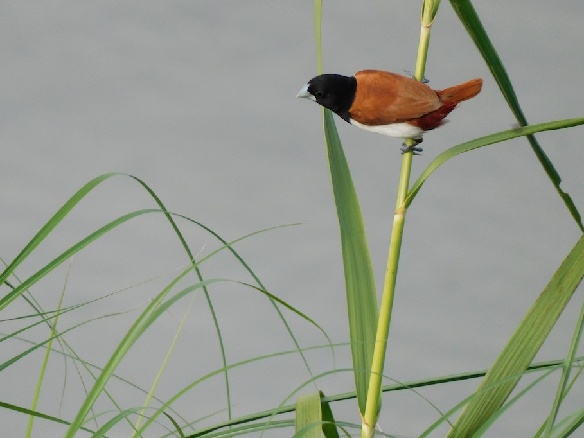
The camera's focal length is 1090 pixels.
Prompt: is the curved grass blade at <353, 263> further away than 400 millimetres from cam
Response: Yes.

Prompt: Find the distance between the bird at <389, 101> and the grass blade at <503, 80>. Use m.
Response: 0.085

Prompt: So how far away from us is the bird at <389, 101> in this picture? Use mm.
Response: 679

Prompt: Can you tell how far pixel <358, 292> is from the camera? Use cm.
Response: 64.9

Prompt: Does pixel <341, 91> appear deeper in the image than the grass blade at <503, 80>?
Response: Yes.

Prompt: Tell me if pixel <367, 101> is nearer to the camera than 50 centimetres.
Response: No.

